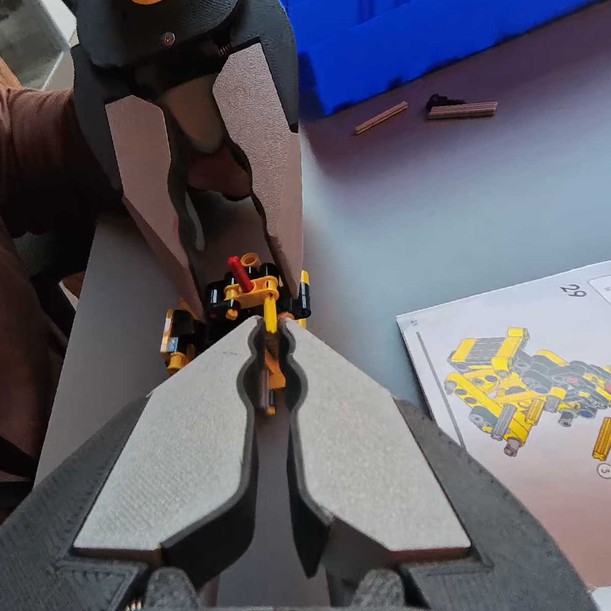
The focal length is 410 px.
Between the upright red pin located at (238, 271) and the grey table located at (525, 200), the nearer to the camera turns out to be the upright red pin.
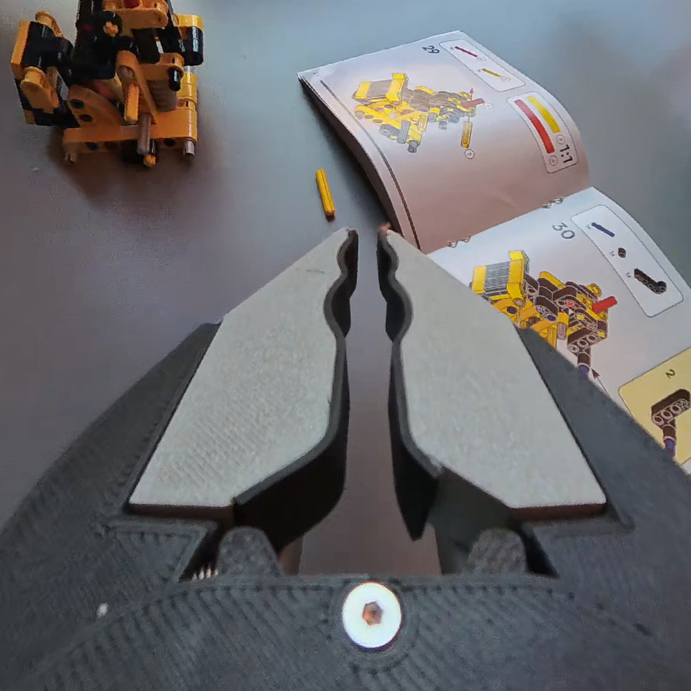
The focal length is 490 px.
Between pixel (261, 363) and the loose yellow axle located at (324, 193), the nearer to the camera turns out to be pixel (261, 363).
